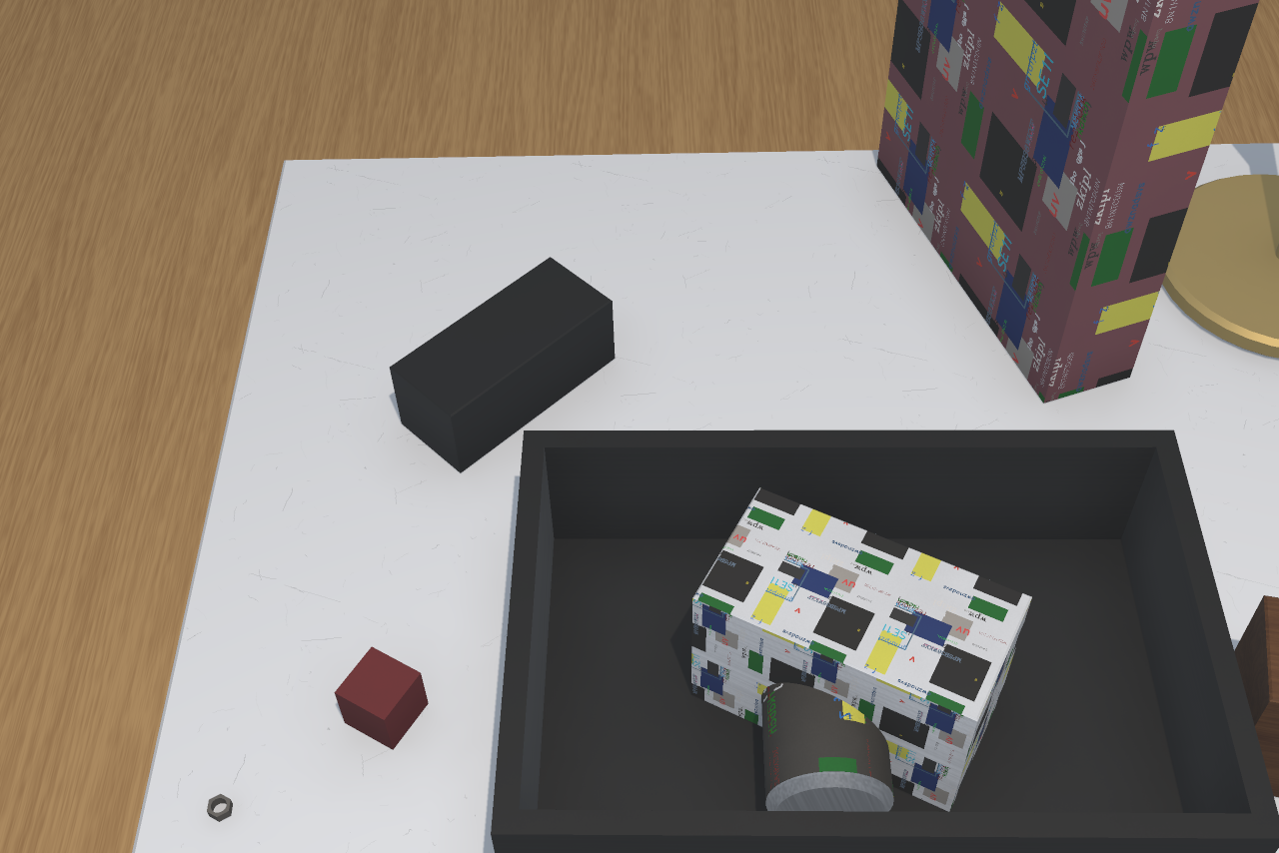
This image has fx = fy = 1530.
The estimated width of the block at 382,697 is 4 cm.
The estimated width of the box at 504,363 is 6 cm.
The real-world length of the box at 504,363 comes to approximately 12 cm.
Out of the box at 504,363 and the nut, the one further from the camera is the box.
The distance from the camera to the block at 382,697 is 68 cm.
